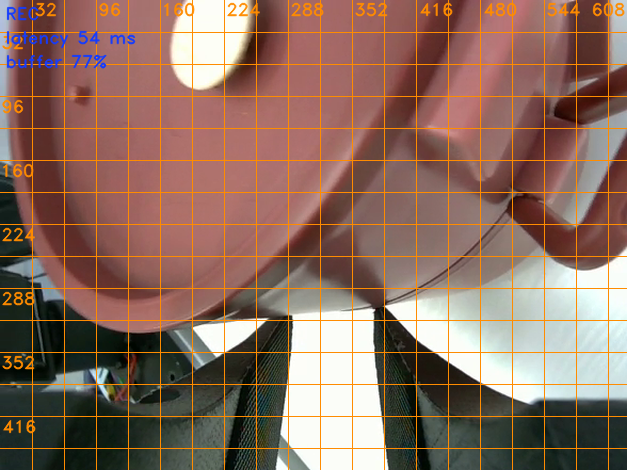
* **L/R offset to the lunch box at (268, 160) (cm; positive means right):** -0.9
